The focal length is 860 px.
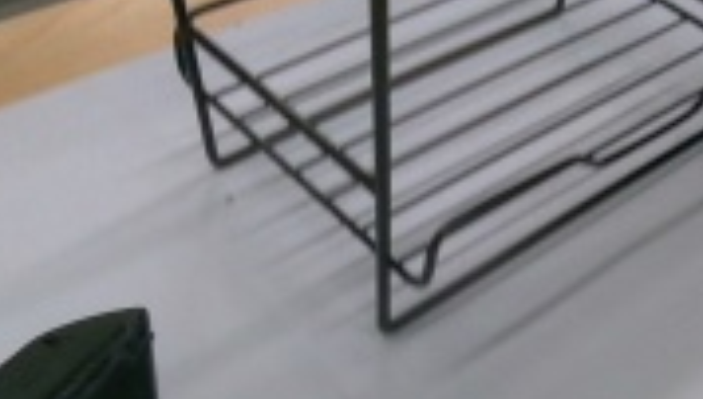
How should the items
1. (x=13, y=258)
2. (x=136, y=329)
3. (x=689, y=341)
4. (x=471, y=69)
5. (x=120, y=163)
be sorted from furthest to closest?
(x=471, y=69)
(x=120, y=163)
(x=13, y=258)
(x=689, y=341)
(x=136, y=329)

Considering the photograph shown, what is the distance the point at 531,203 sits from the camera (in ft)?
1.088

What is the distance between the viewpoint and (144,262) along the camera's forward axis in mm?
309

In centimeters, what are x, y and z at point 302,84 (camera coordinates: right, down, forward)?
(-2.0, -4.9, 38.5)

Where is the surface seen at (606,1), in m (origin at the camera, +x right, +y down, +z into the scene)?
(0.131, -0.100, 0.441)

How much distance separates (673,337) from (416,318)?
0.088m

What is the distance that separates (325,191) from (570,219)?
0.310 ft

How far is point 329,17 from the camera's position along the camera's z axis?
0.427 metres

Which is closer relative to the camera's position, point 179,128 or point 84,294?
point 84,294

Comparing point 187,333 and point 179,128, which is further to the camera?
point 179,128

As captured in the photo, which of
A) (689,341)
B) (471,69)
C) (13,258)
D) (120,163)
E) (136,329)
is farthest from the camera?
(471,69)

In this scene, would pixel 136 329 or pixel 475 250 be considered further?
pixel 475 250

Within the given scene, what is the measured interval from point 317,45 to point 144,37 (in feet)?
0.312

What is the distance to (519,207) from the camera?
12.97 inches

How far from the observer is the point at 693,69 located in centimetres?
39.9

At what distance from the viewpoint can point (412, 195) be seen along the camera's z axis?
0.334 meters

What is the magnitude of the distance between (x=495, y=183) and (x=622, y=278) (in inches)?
2.55

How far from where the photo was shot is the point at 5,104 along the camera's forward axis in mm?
404

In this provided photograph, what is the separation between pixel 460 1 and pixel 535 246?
0.170 m

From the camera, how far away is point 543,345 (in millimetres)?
279

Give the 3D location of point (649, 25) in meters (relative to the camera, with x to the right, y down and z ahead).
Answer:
(0.148, -0.086, 0.425)

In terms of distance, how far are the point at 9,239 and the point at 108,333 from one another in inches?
9.86

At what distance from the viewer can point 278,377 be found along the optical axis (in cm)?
27.2
